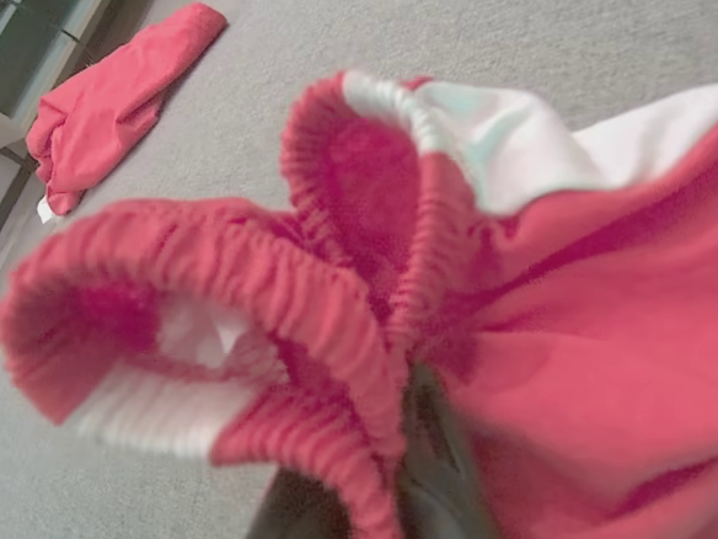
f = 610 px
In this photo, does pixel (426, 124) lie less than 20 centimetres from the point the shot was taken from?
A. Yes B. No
A.
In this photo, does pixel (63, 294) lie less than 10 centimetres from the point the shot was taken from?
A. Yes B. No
A.
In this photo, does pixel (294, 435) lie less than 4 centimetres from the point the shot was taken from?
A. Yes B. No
B.
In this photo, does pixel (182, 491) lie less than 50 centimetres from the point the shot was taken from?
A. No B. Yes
B.
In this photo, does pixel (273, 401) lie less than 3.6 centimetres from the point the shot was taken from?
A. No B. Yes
A.
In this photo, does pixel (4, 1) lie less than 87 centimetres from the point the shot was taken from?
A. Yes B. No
B.
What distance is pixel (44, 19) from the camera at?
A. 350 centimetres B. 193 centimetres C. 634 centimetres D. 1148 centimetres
B.
